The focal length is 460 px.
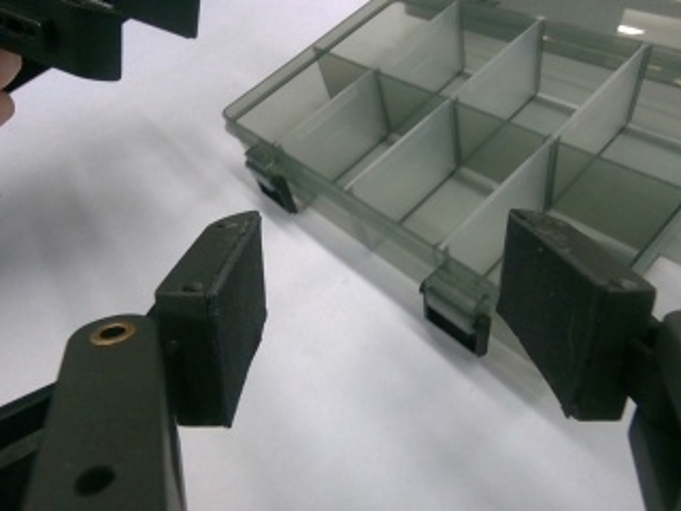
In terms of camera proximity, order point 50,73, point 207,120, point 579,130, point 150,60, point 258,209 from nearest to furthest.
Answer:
1. point 579,130
2. point 258,209
3. point 207,120
4. point 150,60
5. point 50,73

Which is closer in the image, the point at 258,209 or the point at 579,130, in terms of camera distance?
the point at 579,130

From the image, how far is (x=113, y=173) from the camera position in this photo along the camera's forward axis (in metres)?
0.310

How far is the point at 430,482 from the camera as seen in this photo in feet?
0.493

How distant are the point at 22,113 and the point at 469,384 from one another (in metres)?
0.440

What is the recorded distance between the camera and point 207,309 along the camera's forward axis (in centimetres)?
7.1

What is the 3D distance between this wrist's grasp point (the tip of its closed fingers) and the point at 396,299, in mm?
83

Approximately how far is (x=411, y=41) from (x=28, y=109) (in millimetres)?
356

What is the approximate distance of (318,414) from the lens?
0.174 meters

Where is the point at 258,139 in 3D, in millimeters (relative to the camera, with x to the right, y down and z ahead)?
(-38, -54, 216)

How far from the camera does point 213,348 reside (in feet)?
0.241

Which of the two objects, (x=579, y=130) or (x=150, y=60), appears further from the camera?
(x=150, y=60)

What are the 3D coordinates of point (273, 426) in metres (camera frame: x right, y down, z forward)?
(-0.025, 0.065, 0.176)

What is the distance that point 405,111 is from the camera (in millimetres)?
228

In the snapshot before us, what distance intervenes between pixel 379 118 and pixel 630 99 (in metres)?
0.115

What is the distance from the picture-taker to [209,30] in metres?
0.403

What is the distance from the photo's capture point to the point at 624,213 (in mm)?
166

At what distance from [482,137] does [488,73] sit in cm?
3.2

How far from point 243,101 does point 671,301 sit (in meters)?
0.213

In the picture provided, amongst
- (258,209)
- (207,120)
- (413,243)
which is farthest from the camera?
(207,120)

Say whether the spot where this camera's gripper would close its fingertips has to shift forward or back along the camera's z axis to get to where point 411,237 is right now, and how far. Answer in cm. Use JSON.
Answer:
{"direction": "forward", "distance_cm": 4.6}

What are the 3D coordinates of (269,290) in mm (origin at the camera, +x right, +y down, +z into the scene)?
(-33, 16, 216)

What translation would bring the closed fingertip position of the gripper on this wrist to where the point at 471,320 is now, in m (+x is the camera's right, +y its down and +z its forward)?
(0.031, 0.015, 0.037)

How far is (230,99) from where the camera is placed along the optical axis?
32.4 cm

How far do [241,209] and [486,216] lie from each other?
140mm

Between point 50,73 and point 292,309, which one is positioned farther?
point 50,73

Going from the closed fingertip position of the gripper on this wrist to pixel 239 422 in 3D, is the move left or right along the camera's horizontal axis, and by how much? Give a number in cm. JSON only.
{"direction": "left", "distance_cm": 5.1}
